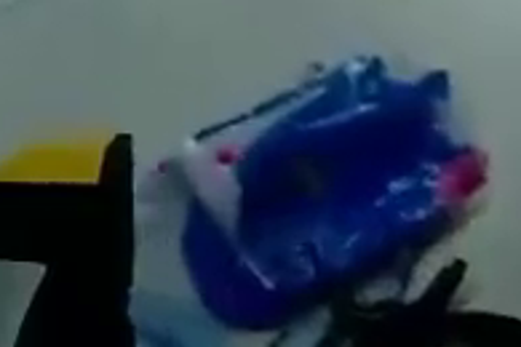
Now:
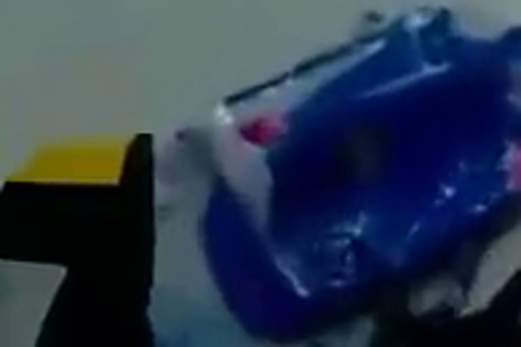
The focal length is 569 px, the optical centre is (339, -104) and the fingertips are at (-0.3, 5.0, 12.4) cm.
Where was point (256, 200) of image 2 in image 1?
[226, 212]
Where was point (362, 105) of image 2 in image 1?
[307, 135]
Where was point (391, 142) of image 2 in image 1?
[333, 167]
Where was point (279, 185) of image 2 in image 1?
[246, 196]
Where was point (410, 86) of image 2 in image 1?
[346, 121]
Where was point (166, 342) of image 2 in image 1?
[153, 332]
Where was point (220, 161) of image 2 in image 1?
[195, 183]
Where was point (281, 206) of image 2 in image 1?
[248, 216]
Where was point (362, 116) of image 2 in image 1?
[308, 144]
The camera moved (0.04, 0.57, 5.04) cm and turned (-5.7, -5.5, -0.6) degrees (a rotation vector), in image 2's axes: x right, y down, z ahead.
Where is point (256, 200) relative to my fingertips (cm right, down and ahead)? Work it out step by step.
Same point in image 1: (226, 212)
Lens distortion: too large to triangulate
Depth by eye ≈ 19.0 cm
Right of the camera ≈ -3.1 cm
Down from the camera ≈ 11.4 cm
Offset = (right, down, depth) − fingertips = (-3.1, 11.4, 19.0) − (-0.3, 5.0, 12.4) = (-2.8, 6.4, 6.6) cm
If I closed now, would that point be between the fingertips? no
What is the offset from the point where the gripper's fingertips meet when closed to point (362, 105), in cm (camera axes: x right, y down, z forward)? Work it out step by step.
Same point in image 1: (307, 135)
Lens distortion: too large to triangulate
Depth by eye ≈ 20.5 cm
Right of the camera ≈ 0.8 cm
Down from the camera ≈ 7.9 cm
Offset = (right, down, depth) − fingertips = (0.8, 7.9, 20.5) − (-0.3, 5.0, 12.4) = (1.1, 2.9, 8.1) cm
If I closed now, would that point be between the fingertips? no
